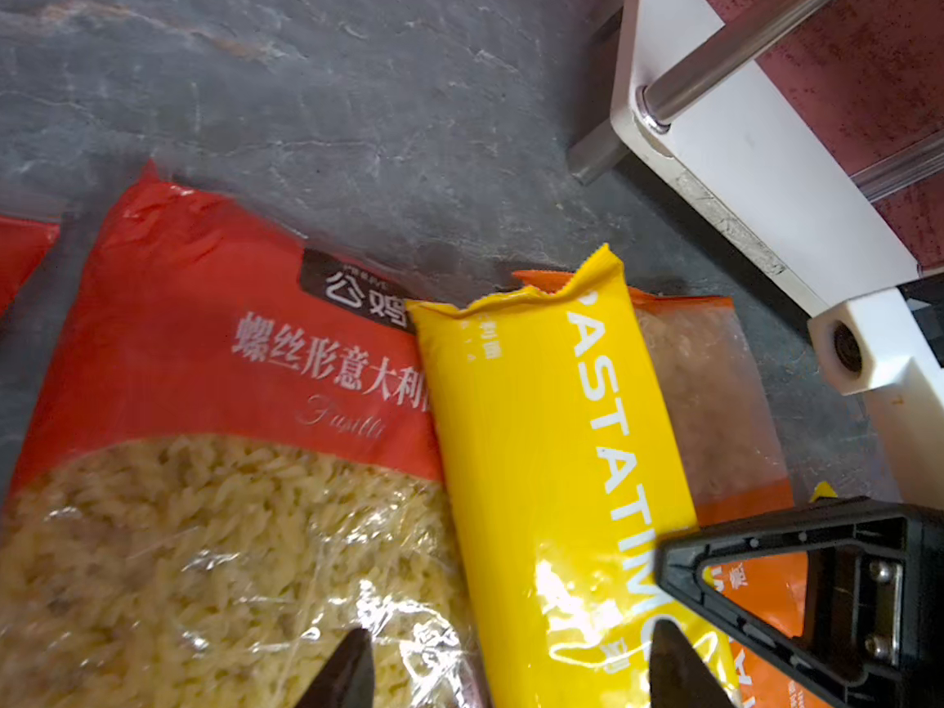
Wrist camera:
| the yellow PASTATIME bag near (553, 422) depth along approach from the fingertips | 0.10m |
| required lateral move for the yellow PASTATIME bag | right |
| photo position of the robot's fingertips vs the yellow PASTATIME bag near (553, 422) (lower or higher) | lower |
